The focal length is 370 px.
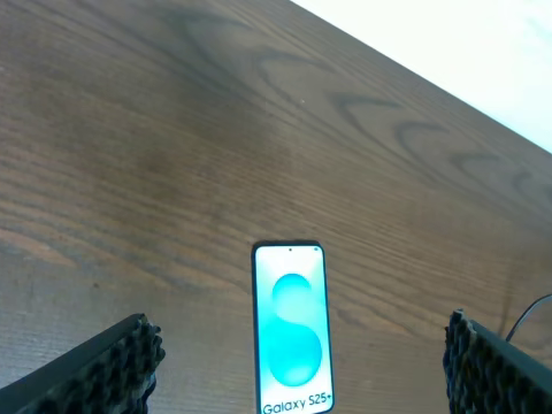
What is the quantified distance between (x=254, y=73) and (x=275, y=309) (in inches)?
9.64

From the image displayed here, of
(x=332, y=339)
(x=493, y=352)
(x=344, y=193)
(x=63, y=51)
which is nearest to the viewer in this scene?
(x=493, y=352)

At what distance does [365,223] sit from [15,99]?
1.115 ft

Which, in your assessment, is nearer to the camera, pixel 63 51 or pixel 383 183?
pixel 63 51

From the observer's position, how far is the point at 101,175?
31.9 cm

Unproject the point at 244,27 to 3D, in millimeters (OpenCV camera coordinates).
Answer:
(-34, -195, 408)

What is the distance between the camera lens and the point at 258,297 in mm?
342

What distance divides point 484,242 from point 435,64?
253 millimetres

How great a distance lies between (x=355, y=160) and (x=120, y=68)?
258 millimetres

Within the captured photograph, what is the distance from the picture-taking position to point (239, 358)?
1.083ft

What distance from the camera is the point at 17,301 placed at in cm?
27.8

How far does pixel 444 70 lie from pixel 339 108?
184mm

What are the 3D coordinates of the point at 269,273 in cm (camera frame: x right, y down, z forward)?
(-0.5, 6.2, 35.0)

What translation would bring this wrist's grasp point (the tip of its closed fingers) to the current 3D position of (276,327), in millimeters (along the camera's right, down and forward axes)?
(-6, 76, 246)

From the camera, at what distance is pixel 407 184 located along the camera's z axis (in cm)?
45.9

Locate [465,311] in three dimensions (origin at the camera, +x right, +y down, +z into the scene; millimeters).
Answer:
(239, 132, 452)

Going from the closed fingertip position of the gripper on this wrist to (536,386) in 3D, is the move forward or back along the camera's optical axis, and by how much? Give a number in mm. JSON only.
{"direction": "back", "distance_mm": 34}

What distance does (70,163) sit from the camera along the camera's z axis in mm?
312

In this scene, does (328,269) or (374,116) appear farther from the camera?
(374,116)

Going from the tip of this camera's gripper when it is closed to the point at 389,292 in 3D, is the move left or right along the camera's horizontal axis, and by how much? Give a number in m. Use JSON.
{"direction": "right", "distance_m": 0.121}

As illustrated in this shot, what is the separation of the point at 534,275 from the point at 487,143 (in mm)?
211

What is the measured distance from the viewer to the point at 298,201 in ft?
1.275

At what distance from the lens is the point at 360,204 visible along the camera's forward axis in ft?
1.380

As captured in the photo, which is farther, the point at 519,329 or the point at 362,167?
the point at 519,329

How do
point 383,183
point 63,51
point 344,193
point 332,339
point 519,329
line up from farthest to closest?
point 519,329 → point 383,183 → point 344,193 → point 332,339 → point 63,51

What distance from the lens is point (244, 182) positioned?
36.9 cm

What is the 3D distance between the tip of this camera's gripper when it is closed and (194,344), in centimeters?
24.9
